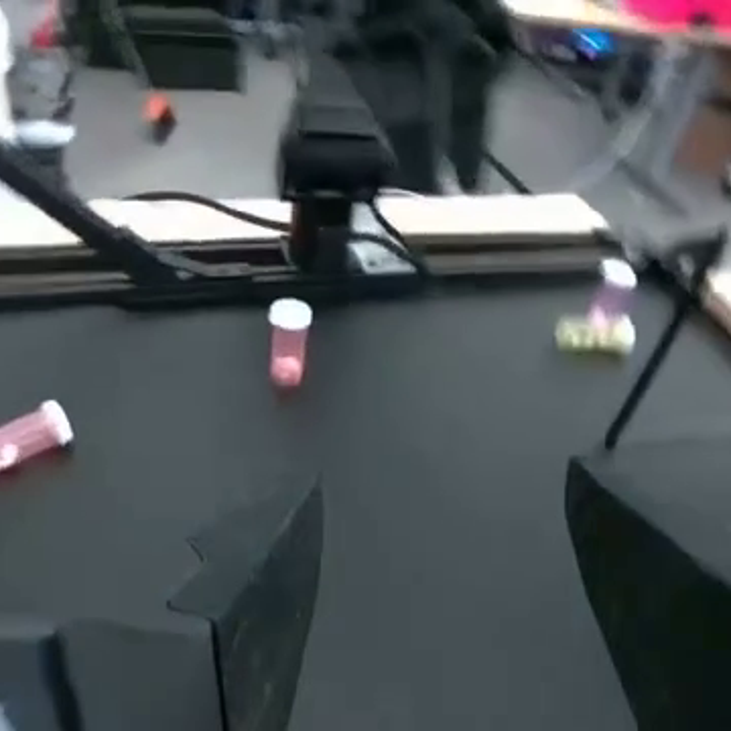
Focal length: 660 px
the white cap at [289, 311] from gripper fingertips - 35.6cm
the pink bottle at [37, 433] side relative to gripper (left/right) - left
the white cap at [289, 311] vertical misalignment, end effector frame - 6.6cm down
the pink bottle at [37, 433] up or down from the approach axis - down
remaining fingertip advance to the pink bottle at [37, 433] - 26.4cm
